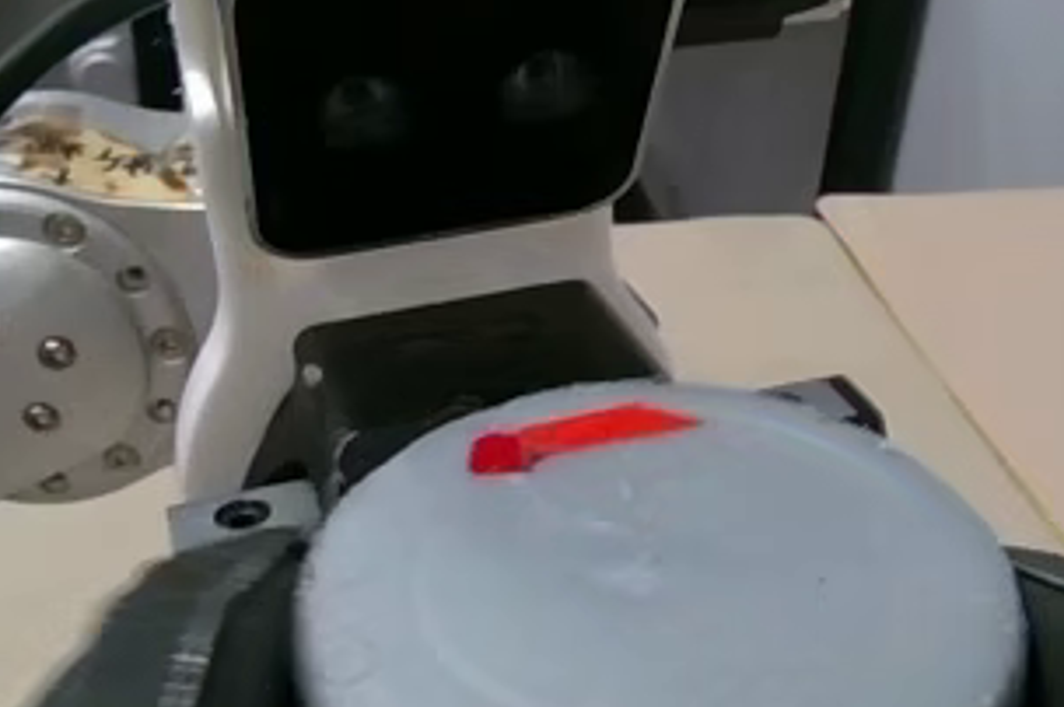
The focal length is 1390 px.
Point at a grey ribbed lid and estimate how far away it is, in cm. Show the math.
Pixel: (663, 701)
Edges: (302, 677), (1016, 677)
Span in the image = 1016 - 302 = 714 px
Physical span ≈ 4.2 cm
Depth = focal length * physical span / span in the image = 1390 * 4.2 / 714 = 8.2 cm
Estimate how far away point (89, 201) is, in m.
0.208
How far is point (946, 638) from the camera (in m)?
0.084
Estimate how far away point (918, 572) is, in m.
0.088
